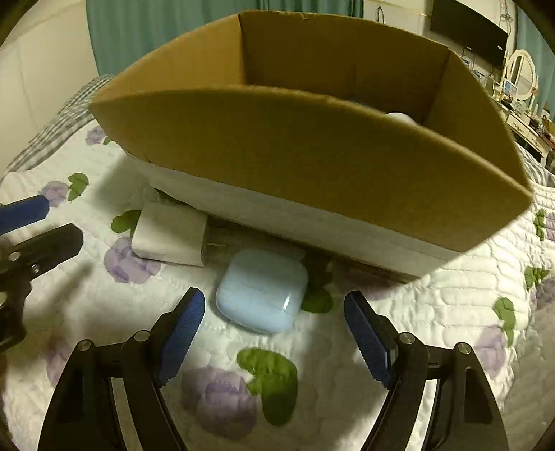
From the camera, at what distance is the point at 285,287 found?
12.0cm

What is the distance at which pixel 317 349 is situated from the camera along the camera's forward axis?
0.105 m

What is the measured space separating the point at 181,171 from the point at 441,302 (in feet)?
0.559

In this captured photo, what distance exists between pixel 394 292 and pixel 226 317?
0.338 feet

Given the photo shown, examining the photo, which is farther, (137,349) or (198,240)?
(198,240)

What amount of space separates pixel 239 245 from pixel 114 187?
14.1 cm

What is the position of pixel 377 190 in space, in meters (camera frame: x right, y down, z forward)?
(0.031, -0.011, 0.064)

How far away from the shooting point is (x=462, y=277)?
0.113 m

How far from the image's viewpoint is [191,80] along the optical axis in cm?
15.2

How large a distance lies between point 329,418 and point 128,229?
0.613 feet

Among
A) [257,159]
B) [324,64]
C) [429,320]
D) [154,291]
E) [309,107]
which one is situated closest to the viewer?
[309,107]

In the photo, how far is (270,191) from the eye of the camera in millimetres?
89

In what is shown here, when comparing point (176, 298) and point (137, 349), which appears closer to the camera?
point (137, 349)

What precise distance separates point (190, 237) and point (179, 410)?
10.9 centimetres

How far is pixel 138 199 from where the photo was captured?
0.163 metres

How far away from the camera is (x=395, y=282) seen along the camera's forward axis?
0.122 meters

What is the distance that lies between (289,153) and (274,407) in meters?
0.118

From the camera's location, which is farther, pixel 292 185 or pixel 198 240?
pixel 198 240

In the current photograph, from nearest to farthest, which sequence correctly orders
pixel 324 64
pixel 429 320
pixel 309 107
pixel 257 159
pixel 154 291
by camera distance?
pixel 309 107 → pixel 257 159 → pixel 429 320 → pixel 154 291 → pixel 324 64

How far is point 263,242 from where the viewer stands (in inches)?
5.77

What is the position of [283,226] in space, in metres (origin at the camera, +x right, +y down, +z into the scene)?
(0.003, 0.000, 0.114)

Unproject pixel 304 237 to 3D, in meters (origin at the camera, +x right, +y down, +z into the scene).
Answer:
(0.014, 0.006, 0.115)

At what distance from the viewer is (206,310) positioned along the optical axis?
123 mm
